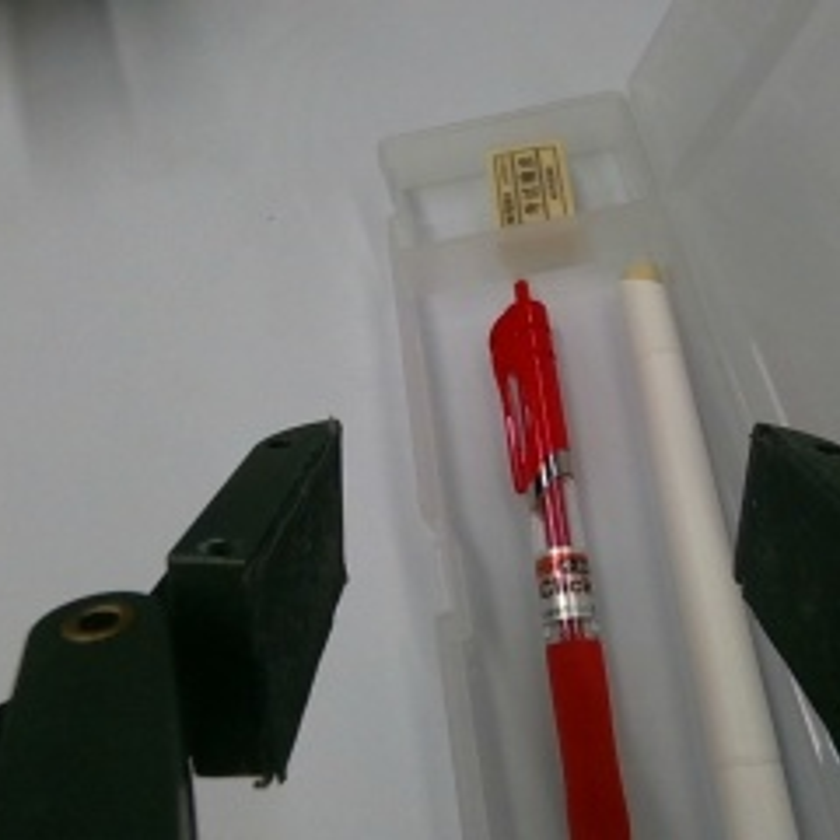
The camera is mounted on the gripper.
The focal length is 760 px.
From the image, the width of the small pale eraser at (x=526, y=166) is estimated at 2.0 cm.
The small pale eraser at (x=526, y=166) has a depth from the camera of 21.3 cm.
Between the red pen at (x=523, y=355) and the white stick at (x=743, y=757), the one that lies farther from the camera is the red pen.
